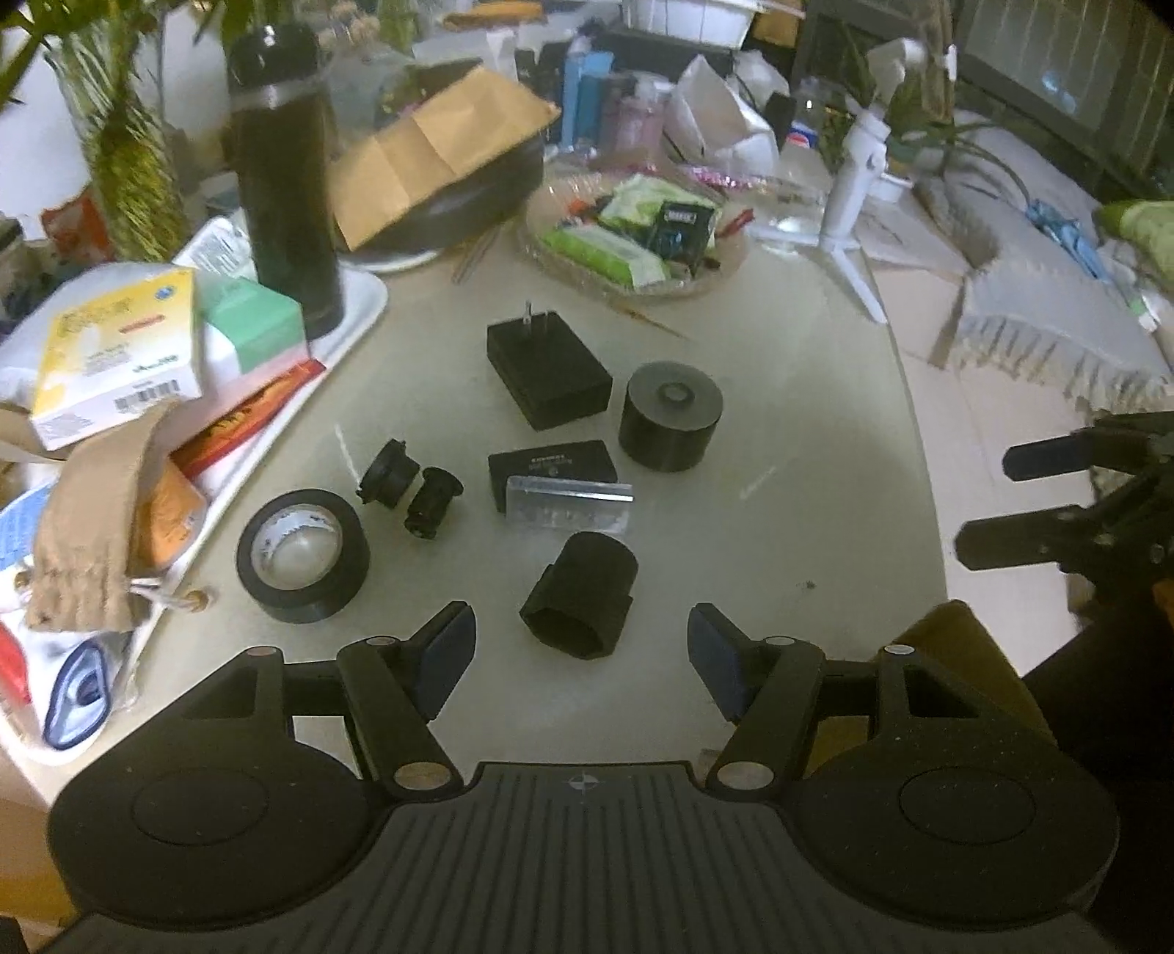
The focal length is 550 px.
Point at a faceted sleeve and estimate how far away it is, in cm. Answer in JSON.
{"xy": [583, 594], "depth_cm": 23.1}
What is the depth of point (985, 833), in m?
0.040
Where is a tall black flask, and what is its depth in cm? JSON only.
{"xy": [286, 183], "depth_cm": 27.7}
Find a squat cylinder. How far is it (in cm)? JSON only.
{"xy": [671, 414], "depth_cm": 30.7}
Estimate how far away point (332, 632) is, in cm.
24.6
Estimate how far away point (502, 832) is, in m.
0.052
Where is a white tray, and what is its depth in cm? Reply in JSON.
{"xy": [363, 308], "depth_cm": 38.6}
